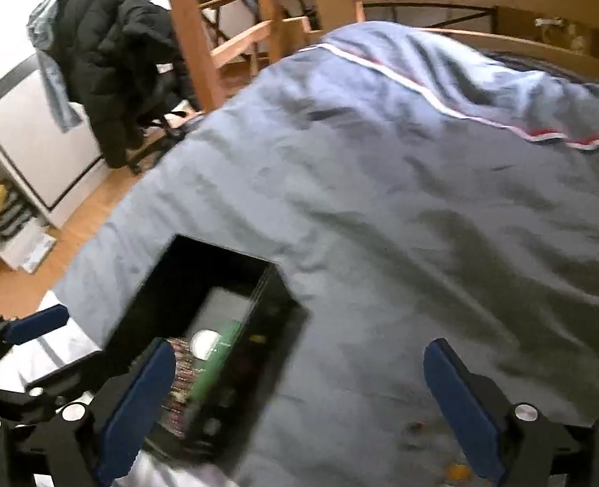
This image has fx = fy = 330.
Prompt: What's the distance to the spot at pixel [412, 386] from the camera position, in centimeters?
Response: about 23.0 centimeters

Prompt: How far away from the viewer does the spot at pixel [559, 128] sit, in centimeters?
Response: about 32.7 centimeters

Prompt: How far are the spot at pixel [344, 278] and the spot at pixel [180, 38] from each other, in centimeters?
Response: about 53.9 centimeters

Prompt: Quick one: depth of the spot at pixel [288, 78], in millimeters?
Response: about 425 millimeters

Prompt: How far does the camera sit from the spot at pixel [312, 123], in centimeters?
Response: about 40.2 centimeters

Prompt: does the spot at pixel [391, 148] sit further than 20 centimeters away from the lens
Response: yes

